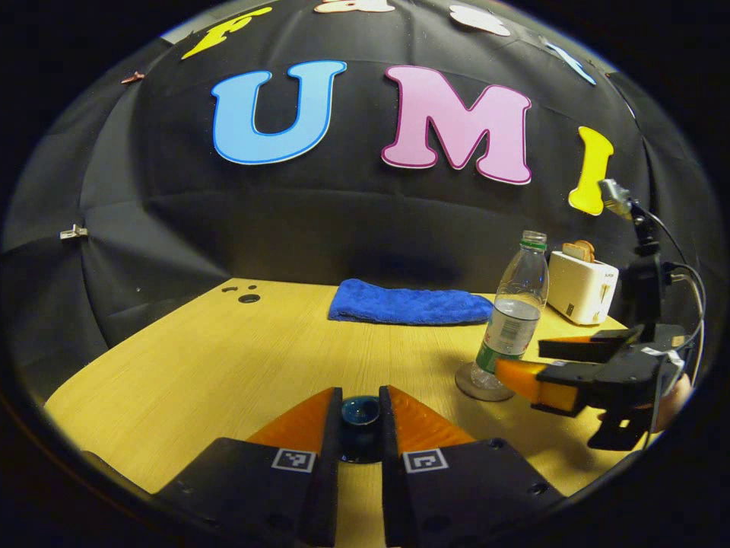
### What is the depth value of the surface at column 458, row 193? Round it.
0.49 m

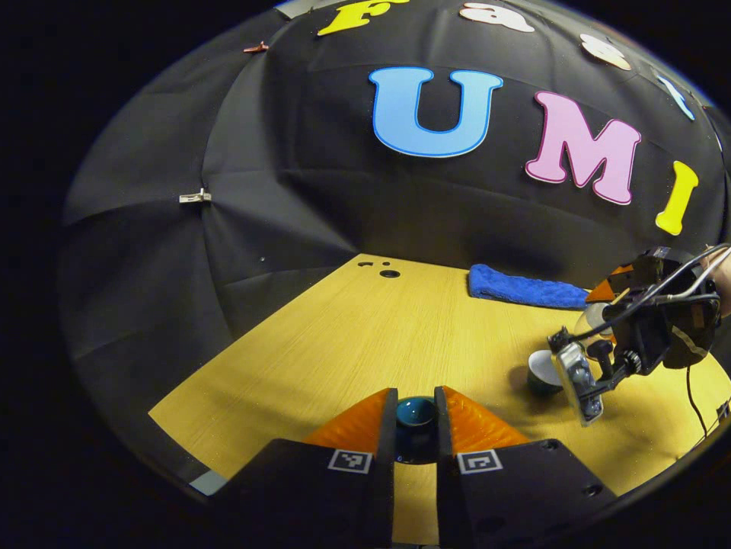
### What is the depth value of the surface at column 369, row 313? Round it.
0.45 m

